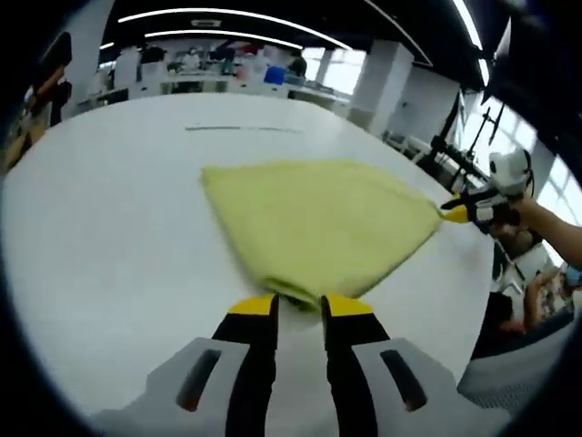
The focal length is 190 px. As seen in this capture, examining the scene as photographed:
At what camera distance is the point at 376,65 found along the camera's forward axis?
10.236 feet

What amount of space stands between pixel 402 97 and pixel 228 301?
5.376 meters

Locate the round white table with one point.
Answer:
(109, 228)

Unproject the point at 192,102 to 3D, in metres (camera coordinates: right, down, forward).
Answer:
(-0.386, -0.400, 0.533)

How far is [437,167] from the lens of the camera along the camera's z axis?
5.245ft

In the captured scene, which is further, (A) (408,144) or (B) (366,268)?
(A) (408,144)

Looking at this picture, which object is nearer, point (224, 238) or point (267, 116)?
point (224, 238)

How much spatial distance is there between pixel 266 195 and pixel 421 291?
208 mm

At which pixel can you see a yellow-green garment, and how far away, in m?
(315, 223), 0.204 m

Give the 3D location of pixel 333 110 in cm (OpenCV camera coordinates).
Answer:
(51.9, -157.5, 263.5)

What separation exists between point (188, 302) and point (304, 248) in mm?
108

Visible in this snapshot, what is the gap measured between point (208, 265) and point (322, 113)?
87.4cm

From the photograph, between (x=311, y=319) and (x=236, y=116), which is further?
(x=236, y=116)

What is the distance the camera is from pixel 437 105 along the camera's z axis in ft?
10.028

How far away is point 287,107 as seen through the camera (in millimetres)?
723

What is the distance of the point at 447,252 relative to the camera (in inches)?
9.60

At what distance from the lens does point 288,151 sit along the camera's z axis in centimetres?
34.6

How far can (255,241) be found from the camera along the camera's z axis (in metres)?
0.162

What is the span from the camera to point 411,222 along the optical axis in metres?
0.270
